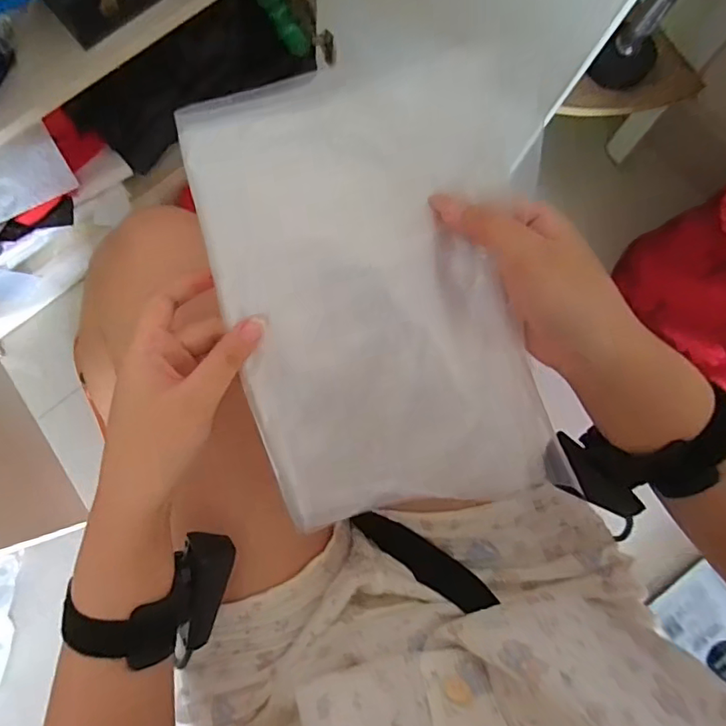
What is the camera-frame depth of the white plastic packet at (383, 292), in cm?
29.8
